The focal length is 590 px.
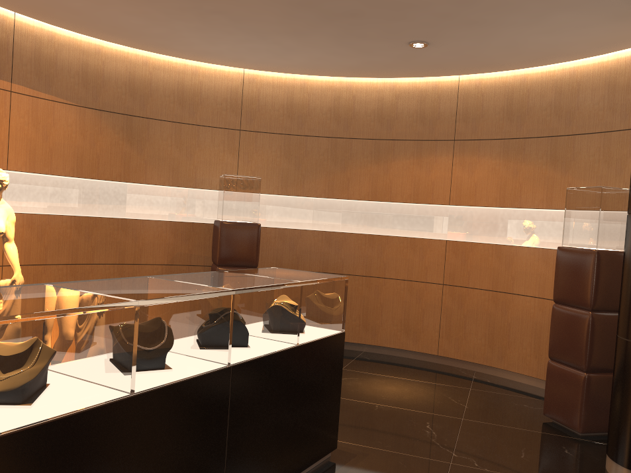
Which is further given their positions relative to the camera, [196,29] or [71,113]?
[71,113]

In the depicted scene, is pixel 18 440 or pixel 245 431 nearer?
pixel 18 440

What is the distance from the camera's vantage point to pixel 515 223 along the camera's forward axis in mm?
6326

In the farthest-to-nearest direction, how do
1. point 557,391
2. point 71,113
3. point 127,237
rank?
point 127,237, point 71,113, point 557,391

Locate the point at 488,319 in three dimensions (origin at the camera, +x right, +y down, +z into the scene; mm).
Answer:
(1905, 913, 6501)

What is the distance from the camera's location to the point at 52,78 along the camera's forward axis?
5.88 metres

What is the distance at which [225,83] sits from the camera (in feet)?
23.0

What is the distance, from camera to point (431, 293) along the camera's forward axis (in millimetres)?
6880

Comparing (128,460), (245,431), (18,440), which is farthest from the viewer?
(245,431)

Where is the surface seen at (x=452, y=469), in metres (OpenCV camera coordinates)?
(0.91, 1.54, 3.89)

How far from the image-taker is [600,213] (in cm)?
465

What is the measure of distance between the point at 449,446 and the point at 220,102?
4.66 meters

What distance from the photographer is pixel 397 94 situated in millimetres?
7035

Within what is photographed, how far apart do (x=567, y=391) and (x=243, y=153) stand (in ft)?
14.3

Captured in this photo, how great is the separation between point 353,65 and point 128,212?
9.85ft

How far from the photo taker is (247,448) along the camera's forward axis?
3016mm

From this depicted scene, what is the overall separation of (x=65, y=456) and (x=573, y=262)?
13.5 feet

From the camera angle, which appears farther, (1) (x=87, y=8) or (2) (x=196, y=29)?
(2) (x=196, y=29)

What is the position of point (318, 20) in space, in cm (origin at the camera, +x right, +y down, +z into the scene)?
(3, -188, 512)

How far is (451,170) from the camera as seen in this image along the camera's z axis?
6.78 meters

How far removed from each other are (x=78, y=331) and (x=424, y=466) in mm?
2697

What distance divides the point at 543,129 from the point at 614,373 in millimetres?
2930

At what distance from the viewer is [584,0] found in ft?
14.2
